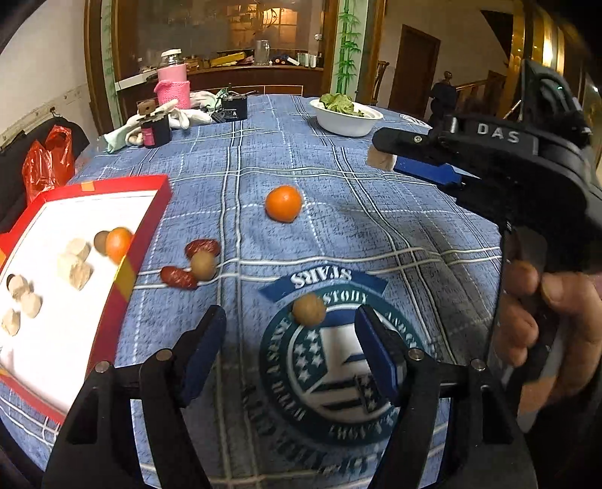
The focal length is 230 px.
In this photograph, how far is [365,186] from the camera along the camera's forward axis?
28.3 cm

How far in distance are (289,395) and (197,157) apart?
322mm

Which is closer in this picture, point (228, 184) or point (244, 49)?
point (228, 184)

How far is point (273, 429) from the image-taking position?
0.100 m

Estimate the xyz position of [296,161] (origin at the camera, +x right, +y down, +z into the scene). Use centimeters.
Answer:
(0.9, -11.7, 30.6)

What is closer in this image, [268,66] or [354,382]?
[354,382]

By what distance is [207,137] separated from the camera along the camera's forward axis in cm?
36.1

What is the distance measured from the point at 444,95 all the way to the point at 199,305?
3490 millimetres

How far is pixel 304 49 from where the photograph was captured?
945mm

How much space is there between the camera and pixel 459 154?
0.085 m

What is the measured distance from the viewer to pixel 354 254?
201 mm

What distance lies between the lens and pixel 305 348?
14.0 cm

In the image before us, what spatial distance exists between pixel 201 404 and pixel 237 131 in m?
0.409

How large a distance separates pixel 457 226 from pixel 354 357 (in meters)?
0.228

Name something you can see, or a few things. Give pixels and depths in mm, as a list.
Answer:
- pink jar [173, 84]: 365 mm
- red box [148, 225]: 188 mm
- small brown fruit [309, 309]: 146 mm
- blue cloth [339, 234]: 215 mm
- orange fruit [118, 245]: 151 mm

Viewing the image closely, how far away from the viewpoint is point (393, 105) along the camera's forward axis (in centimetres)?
355.4

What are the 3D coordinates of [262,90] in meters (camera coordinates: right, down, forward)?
(-0.142, -0.812, 1.005)

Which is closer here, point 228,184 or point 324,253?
point 324,253
